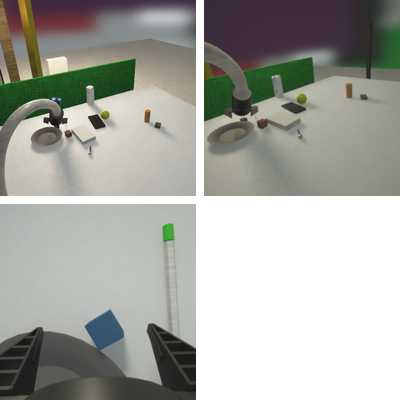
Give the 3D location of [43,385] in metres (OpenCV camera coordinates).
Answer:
(-0.053, 0.082, 0.163)

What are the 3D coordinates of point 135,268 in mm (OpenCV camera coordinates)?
(32, -29, 149)

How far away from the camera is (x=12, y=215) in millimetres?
161

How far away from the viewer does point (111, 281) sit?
0.152 m

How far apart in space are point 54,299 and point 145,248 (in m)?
0.094

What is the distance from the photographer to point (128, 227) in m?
0.148

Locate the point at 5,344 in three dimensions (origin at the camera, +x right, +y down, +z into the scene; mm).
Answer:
(-84, 39, 150)

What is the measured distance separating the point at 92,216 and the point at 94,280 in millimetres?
57

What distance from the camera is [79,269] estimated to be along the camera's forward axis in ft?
0.511

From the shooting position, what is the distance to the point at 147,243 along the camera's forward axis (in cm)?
14.7

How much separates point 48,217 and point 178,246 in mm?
118

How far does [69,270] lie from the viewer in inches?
6.19

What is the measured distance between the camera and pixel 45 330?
0.164 meters

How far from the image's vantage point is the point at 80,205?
0.499 ft

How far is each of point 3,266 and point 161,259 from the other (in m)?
0.150

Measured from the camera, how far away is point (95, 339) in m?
0.134
